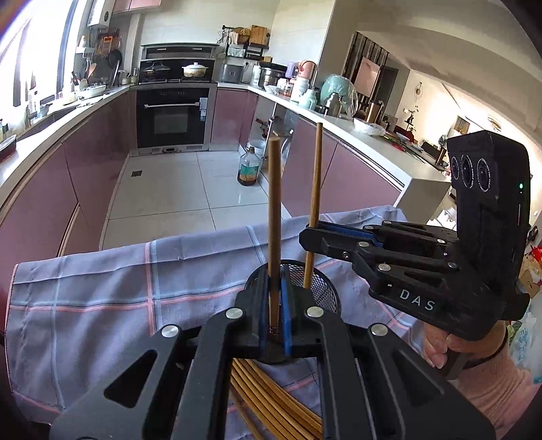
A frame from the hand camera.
estimated depth of the spot at pixel (211, 275): 28.2 centimeters.
measured depth of the spot at pixel (298, 234): 37.6 centimeters.
depth of the spot at pixel (254, 304): 8.9 centimeters.
depth at the spot at pixel (369, 167): 78.9 centimeters.
